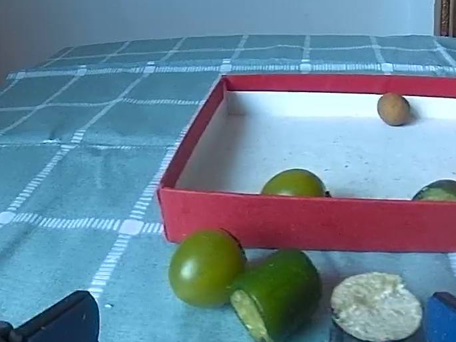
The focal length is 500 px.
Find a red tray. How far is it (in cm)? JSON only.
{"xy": [256, 126], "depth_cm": 38.5}
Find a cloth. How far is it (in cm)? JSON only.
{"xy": [23, 202], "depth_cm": 30.5}
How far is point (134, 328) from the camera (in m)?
0.206
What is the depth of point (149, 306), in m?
0.219
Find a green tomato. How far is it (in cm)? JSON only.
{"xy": [208, 259], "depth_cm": 20.4}
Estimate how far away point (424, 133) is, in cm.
36.6
